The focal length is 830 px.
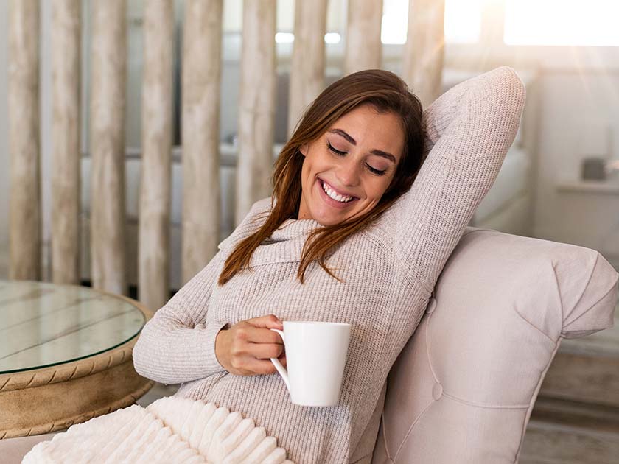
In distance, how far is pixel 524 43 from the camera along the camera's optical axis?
4695 millimetres

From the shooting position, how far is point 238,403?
1.19m

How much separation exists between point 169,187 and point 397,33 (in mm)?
2419

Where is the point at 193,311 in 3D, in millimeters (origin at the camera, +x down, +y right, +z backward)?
(137, -198, -1409)

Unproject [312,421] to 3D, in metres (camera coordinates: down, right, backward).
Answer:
(0.27, 0.00, -1.17)

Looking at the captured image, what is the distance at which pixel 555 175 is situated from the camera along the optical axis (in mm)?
4701

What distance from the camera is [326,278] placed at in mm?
1242

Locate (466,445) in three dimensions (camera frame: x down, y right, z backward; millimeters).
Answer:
(307, 225, -1211)

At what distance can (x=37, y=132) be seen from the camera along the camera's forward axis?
2.79 metres

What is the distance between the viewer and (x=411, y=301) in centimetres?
126

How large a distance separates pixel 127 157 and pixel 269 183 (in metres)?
0.96

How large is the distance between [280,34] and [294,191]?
135 inches

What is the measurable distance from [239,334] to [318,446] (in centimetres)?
19

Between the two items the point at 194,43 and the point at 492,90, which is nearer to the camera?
the point at 492,90

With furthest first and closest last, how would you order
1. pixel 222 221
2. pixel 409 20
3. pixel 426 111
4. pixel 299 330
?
pixel 222 221
pixel 409 20
pixel 426 111
pixel 299 330

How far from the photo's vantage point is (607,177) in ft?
15.2

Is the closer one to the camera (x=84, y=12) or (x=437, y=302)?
(x=437, y=302)

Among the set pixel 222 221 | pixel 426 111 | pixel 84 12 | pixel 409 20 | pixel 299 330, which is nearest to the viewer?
pixel 299 330

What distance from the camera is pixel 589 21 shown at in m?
4.59

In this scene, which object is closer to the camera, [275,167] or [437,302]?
[437,302]

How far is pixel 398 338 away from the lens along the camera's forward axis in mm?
1259

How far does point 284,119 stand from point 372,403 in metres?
2.91

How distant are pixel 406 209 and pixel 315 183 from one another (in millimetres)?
173
